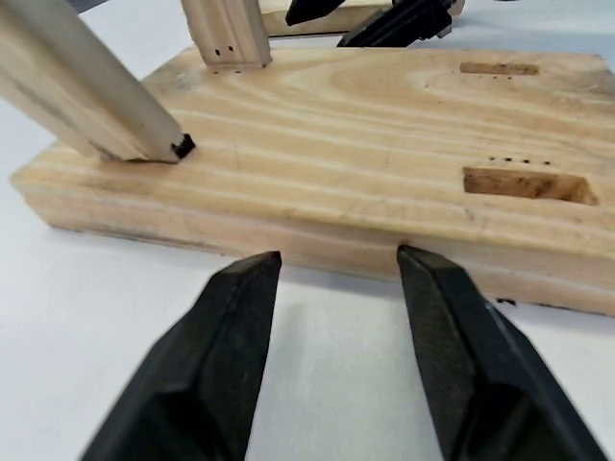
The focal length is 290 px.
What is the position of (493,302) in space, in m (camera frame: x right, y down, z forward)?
(0.065, 0.021, 0.111)

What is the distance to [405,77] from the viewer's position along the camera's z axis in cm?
16.3

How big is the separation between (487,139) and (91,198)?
172mm

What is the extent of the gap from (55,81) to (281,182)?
0.258 ft

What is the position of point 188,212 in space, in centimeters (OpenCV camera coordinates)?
(-5.4, -1.3, 11.7)

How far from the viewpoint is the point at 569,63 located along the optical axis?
0.162 metres

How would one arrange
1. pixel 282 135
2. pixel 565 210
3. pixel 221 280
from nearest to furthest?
1. pixel 221 280
2. pixel 565 210
3. pixel 282 135

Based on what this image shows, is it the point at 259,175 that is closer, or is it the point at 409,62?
the point at 259,175

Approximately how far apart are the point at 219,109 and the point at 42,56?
8.0 cm

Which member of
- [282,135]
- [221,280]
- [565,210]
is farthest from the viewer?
[282,135]

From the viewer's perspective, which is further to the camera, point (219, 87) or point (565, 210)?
point (219, 87)

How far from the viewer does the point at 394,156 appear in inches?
4.72

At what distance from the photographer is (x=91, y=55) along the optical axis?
0.094 meters

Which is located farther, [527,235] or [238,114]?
[238,114]

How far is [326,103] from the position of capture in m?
0.153

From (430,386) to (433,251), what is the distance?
1.76 inches

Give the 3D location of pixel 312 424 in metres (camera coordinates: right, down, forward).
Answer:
(-0.003, 0.057, 0.093)

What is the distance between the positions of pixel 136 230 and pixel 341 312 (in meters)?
0.104

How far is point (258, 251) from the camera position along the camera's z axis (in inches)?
4.97

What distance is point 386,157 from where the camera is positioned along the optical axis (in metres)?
0.119

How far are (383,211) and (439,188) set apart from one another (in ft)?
0.077

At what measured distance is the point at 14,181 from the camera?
134mm

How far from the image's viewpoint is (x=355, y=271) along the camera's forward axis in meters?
0.121
